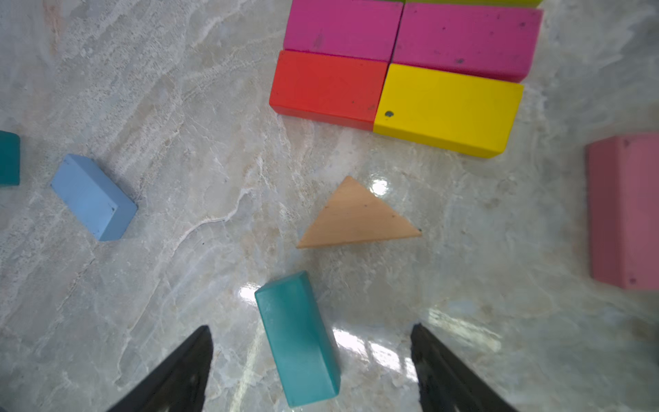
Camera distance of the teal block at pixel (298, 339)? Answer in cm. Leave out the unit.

12.6

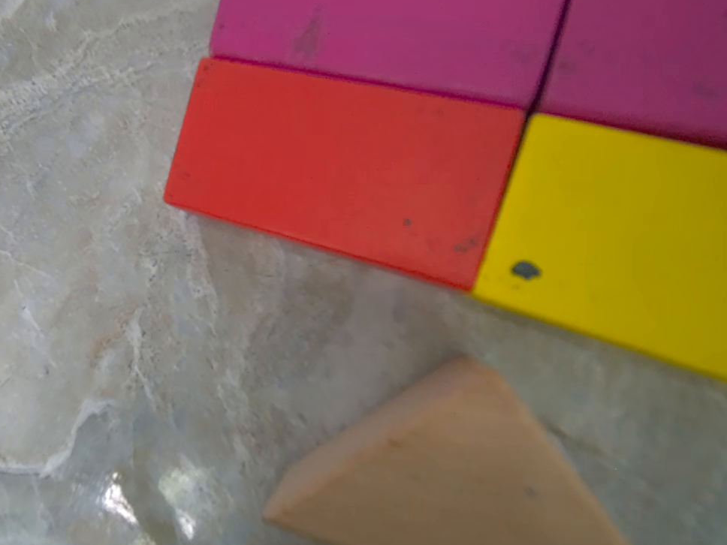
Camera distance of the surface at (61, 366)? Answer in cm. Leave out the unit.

11.2

